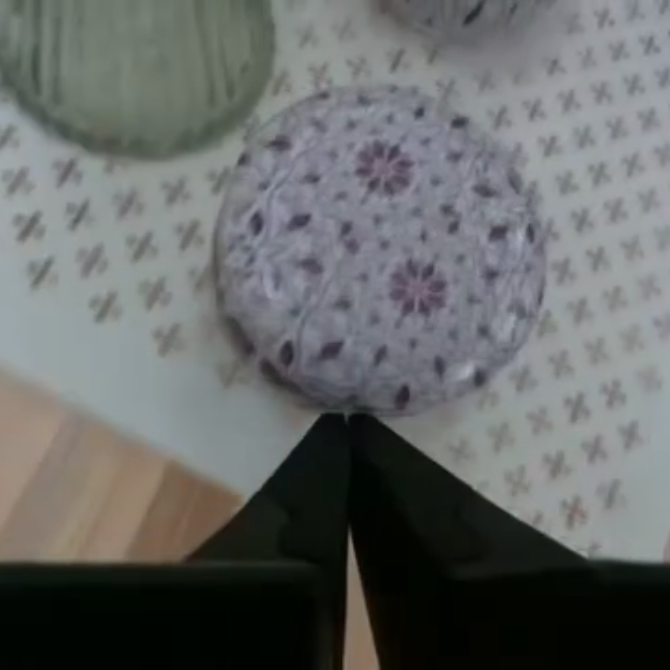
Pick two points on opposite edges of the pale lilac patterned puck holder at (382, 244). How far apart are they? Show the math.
Actual span ≈ 6.3 cm
Edges: (216, 250), (542, 250)
Span in pixels = 542 − 216 = 326 px
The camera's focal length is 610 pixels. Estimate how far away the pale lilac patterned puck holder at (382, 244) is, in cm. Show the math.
Depth = focal length × actual span / span in pixels = 610 × 6.3 / 326 = 11.8 cm
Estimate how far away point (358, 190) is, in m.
0.114
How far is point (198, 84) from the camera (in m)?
0.149
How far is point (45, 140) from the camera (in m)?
0.138
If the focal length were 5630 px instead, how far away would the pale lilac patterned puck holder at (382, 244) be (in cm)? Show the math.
Depth = focal length × actual span / span in pixels = 5630 × 6.3 / 326 = 108.8 cm
